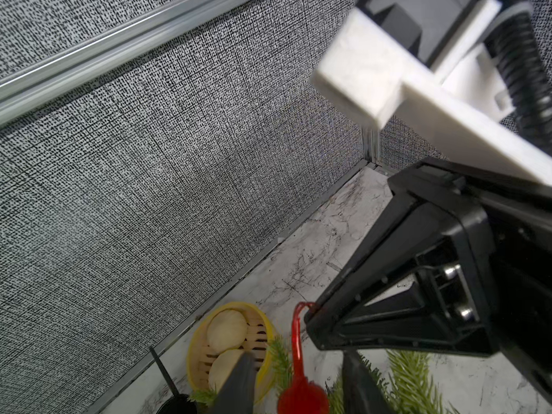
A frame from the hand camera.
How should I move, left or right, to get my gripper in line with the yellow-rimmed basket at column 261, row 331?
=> Left.
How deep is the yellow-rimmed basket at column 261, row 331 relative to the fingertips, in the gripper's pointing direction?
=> 293 millimetres.
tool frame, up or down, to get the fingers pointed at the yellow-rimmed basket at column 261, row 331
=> Down.
